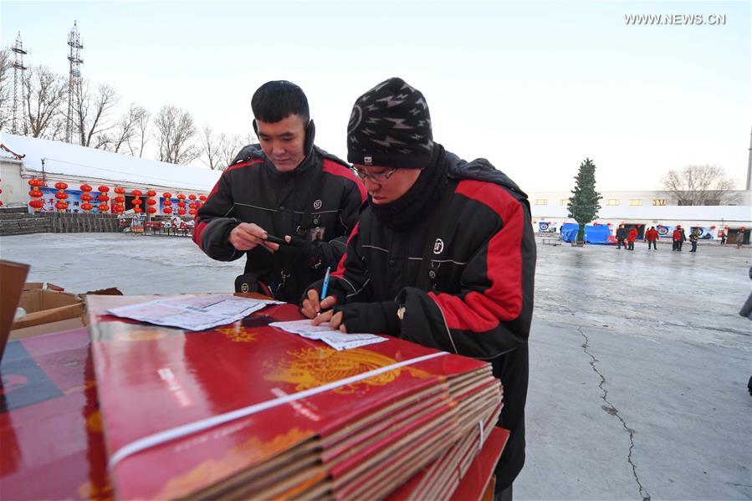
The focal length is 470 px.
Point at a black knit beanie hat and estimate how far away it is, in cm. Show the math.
Pixel: (391, 127)
Edges: (381, 166), (401, 79)
Size in pixels = sqrt((401 - 381)**2 + (166 - 79)**2) = 89 px
Actual size ~ 21.2 cm
Distance from the camera = focal length * actual size / size in pixels = 470 * 21.2 / 89 = 112.0 cm
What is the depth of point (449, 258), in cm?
114.6
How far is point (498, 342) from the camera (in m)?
0.974
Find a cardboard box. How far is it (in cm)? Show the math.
Pixel: (48, 313)
Edges: (13, 322), (83, 305)
Size in pixels = sqrt((83 - 13)**2 + (322 - 305)**2) = 72 px
Actual size ~ 19.0 cm
Distance from the camera = focal length * actual size / size in pixels = 470 * 19.0 / 72 = 124.0 cm
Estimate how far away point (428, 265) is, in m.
1.171
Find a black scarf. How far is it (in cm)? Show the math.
Pixel: (416, 196)
Edges: (388, 227), (446, 155)
Size in pixels = sqrt((446 - 388)**2 + (227 - 155)**2) = 92 px
Actual size ~ 23.0 cm
Distance from the camera = focal length * actual size / size in pixels = 470 * 23.0 / 92 = 117.5 cm
